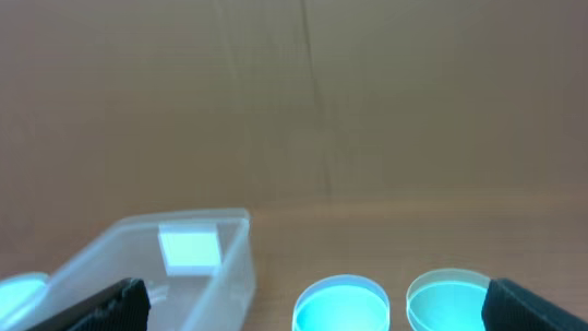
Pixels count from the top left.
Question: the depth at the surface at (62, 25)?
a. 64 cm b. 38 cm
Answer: a.

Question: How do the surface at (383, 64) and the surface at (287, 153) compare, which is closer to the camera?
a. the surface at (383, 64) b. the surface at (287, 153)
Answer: a.

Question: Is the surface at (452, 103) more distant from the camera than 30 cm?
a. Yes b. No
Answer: a.

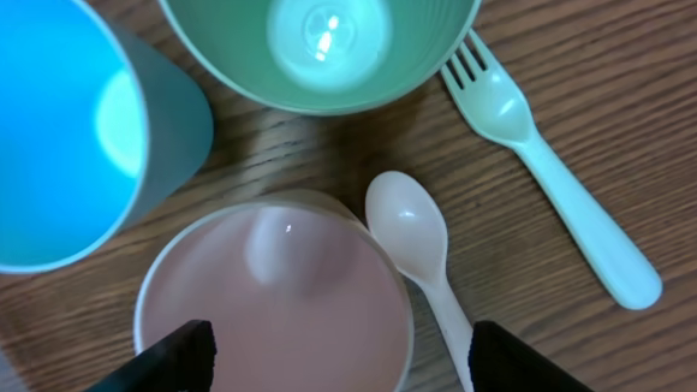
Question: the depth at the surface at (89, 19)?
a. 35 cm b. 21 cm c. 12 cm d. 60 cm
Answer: c.

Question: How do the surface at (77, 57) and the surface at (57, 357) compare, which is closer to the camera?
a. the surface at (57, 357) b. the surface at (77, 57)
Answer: b.

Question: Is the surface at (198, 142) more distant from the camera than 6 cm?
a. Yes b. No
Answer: a.

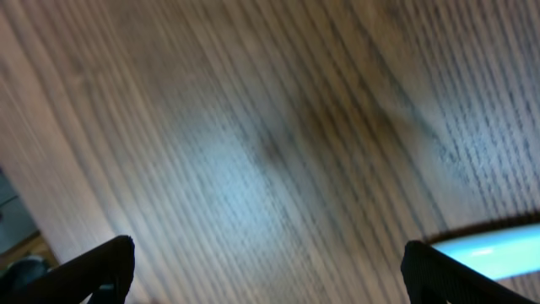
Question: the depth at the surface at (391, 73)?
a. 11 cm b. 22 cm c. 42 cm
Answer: a.

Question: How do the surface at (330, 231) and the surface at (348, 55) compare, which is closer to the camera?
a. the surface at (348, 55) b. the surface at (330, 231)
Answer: a.

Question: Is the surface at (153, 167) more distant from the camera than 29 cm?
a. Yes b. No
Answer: b.

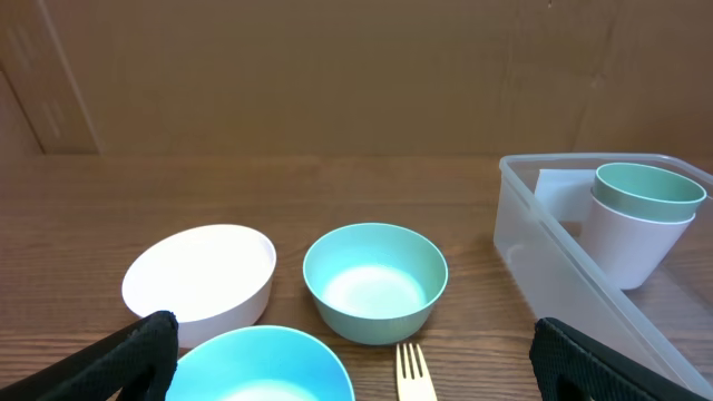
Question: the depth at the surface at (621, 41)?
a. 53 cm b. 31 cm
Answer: a.

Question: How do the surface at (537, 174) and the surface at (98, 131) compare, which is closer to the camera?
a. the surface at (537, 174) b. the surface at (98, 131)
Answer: a.

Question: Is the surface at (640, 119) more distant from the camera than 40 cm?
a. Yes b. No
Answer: a.

